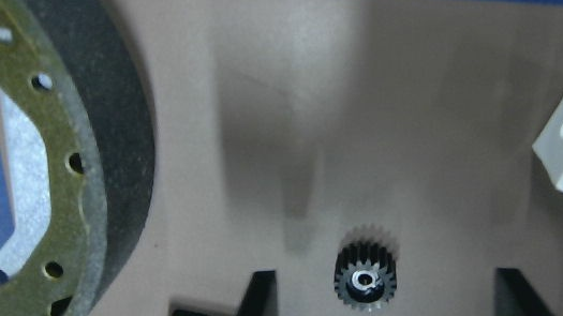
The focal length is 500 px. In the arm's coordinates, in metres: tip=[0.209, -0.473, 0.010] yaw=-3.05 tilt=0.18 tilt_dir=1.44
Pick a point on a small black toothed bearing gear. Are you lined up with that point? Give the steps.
Small black toothed bearing gear: at (366, 280)
Going straight down, the gripper lands at: (383, 270)
Gap right in the picture: about -0.007 m
Gap up in the picture: about -0.005 m
Picture right, in the arm's axes = (cos(yaw), sin(yaw)) = (cos(-3.05), sin(-3.05)) = (-0.996, -0.091)
Picture up, in the arm's axes = (-sin(yaw), cos(yaw)) = (0.091, -0.996)
Move = gap right * picture right + gap up * picture up = -0.007 * (-0.996, -0.091) + (-0.005) * (0.091, -0.996) = (0.007, 0.006) m
Goal = tip + move = (0.209, -0.473) + (0.007, 0.006) = (0.216, -0.467) m
Length of the move = sqrt(0.007^2 + 0.006^2) = 0.009 m
Lined up (within 0.02 m)? 0.009 < 0.02, so yes
